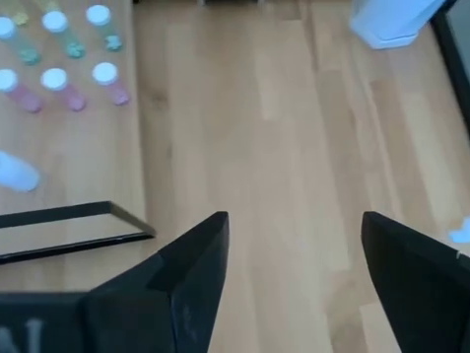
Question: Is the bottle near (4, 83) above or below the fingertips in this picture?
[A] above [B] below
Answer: [A]

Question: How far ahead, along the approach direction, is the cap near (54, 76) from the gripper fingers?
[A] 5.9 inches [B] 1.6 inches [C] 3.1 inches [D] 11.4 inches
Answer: [D]

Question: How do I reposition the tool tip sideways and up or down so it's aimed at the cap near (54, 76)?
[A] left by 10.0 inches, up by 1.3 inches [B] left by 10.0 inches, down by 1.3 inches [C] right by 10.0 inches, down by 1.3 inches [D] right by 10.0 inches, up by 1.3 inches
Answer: [A]

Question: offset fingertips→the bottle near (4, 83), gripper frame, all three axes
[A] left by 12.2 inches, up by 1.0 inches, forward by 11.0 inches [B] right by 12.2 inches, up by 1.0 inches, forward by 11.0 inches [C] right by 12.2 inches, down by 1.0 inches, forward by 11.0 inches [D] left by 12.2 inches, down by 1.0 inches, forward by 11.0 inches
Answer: [A]

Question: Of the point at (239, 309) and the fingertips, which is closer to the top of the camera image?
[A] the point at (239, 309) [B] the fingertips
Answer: [B]

